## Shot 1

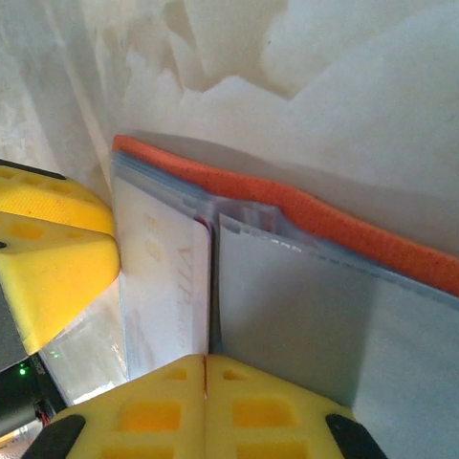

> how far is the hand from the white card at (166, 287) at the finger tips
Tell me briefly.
roughly 0.025m
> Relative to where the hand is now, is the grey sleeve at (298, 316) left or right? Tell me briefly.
Pretty sure it's right.
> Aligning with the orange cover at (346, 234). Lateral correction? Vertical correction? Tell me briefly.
Adjust 0.024m right and 0.044m up.
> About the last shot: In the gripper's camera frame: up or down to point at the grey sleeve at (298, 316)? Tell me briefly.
The answer is up.
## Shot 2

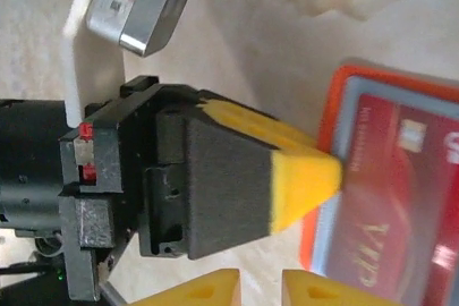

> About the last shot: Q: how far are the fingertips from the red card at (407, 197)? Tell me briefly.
Around 0.089m, I'd say.
